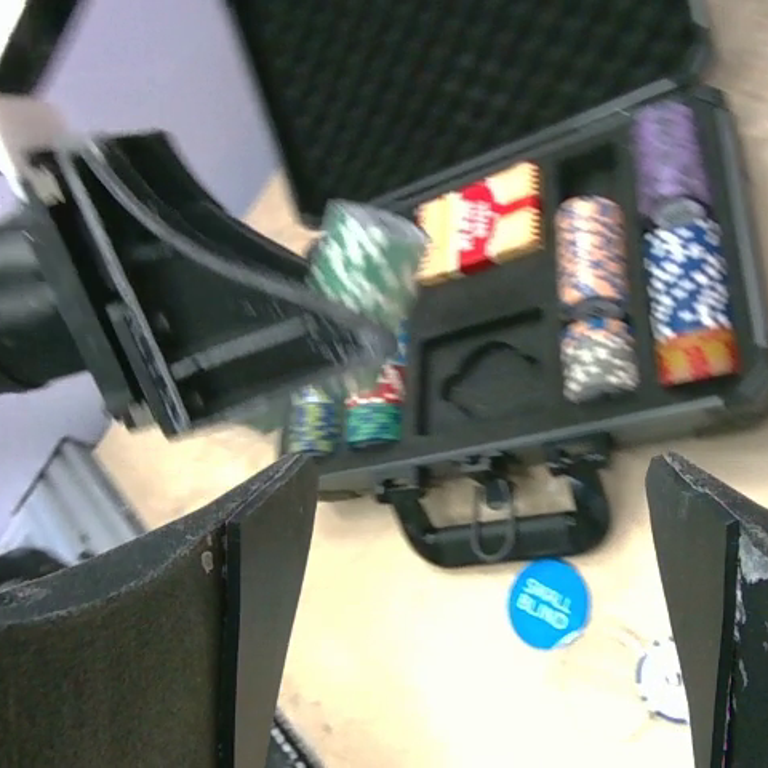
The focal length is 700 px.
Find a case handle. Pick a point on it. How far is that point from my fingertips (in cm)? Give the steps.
Where the fingertips would meet: at (480, 466), depth ~ 15.0 cm
Case handle: at (562, 535), depth ~ 39.3 cm
Ahead = object depth - fingertip depth = 39.3 - 15.0 = 24.3 cm
Right of the fingertips ~ 4.4 cm
Down from the fingertips ~ 6.4 cm
Distance = sqrt(ahead**2 + right**2 + down**2) = sqrt(24.3**2 + 4.4**2 + 6.4**2) = 25.5 cm
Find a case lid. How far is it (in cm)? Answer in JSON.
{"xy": [412, 84], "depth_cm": 51.5}
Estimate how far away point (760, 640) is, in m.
0.090
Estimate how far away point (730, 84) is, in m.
0.472
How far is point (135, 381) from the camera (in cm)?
23.7
